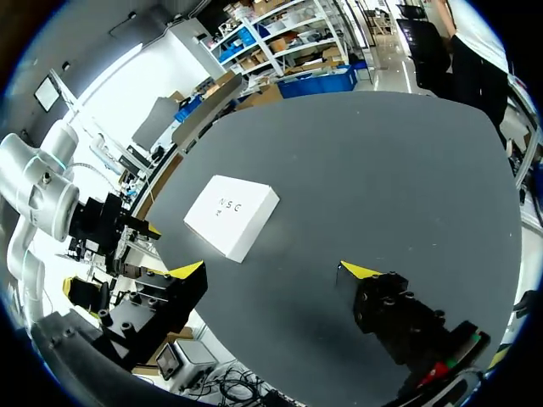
How far is it from the point at (224, 321) over to the point at (122, 190) (cm)? Just the number.
Answer: 218.2
From where this photo was taken, how far away is the box at (232, 214) (cm)? Just the number.
Answer: 32.1
Tell me the distance from the viewpoint to the point at (175, 264). Report lengths in cm. Just the number.
Answer: 39.1
What's the depth of the point at (348, 268) in this frame (cm)? Just the number.
Answer: 9.5
Estimate how far the box at (232, 214) lies from the point at (348, 268) in the physical scene. Report lengths in cm. Just the number.
Answer: 25.7
